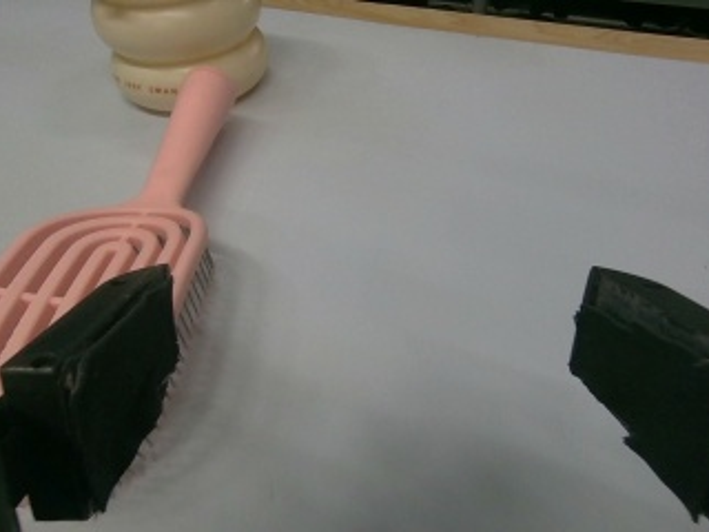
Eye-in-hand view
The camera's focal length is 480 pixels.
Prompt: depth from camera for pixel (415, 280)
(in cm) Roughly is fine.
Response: 20 cm.

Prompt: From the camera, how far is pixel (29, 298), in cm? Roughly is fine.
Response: 15 cm.

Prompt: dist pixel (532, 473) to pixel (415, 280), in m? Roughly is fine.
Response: 0.08 m.

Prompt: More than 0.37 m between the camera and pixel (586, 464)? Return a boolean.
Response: False

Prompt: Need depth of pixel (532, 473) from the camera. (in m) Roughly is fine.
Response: 0.15 m.

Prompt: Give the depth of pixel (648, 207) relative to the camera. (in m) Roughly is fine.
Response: 0.23 m.

